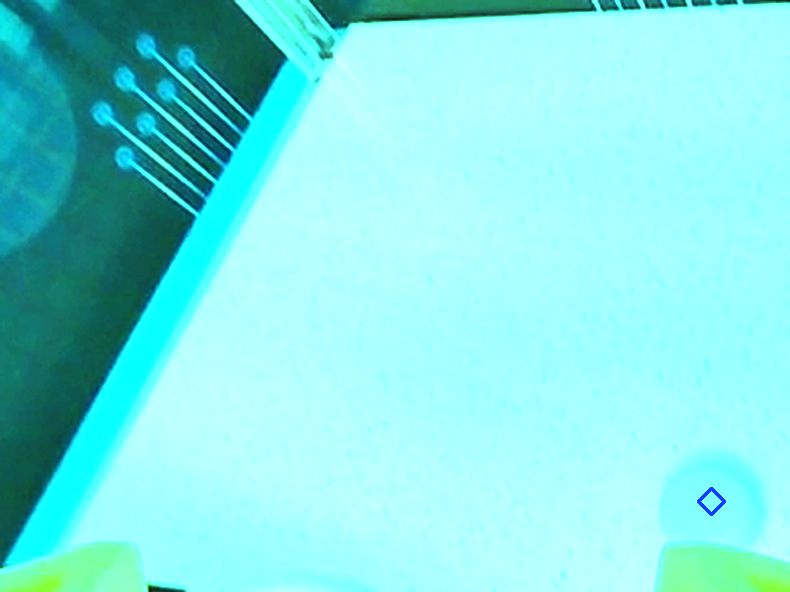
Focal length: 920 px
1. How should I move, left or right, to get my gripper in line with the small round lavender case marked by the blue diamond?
Right
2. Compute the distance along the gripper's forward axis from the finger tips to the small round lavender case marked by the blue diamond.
~28.9 cm
